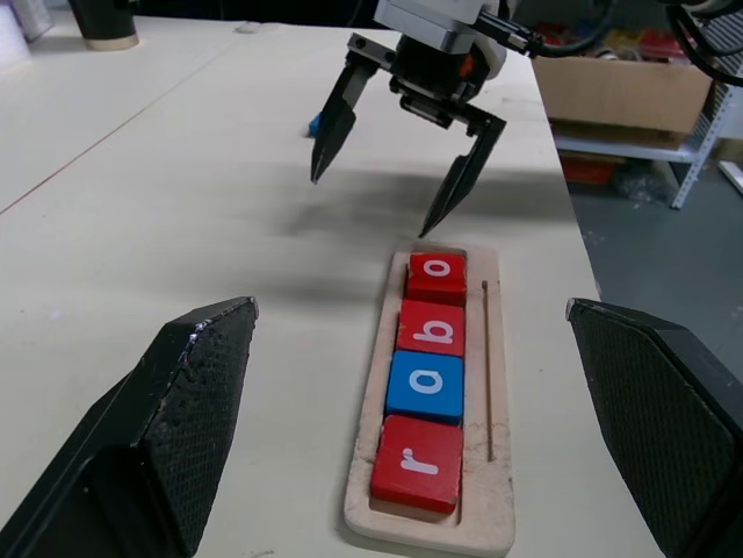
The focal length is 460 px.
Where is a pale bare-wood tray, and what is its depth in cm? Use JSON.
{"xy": [481, 528], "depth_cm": 15.9}
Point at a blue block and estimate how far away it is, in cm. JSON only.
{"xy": [426, 383], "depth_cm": 19.8}
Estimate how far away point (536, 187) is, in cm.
35.1
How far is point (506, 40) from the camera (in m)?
0.218
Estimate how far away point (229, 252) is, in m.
0.277
